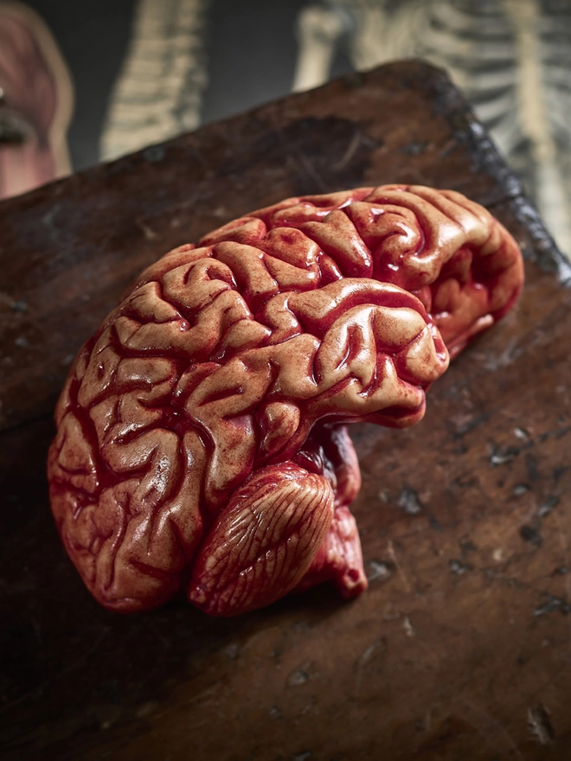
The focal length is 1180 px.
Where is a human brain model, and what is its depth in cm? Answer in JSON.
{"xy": [263, 393], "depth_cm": 33.1}
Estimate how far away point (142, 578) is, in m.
0.338
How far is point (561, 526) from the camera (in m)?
0.400
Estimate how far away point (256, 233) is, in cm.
36.2
